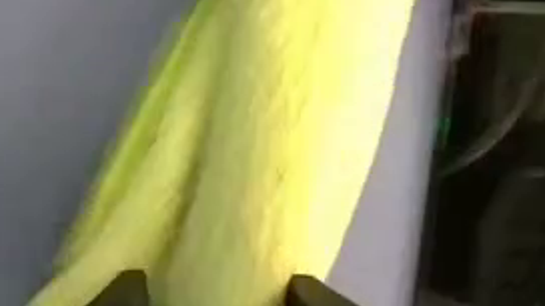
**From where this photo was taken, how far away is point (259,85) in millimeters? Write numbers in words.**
One hundred sixteen millimetres

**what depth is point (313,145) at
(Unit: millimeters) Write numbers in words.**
One hundred nineteen millimetres

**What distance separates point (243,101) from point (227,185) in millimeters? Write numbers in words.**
Fifteen millimetres

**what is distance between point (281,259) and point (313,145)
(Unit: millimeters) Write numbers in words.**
Twenty-two millimetres

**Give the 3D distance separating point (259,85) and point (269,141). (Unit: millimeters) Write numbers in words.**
Ten millimetres

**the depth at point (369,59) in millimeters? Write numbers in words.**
One hundred forty-three millimetres

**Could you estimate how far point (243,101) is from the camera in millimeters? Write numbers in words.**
One hundred fifteen millimetres

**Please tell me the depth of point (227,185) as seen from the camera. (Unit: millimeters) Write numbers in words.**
One hundred eleven millimetres

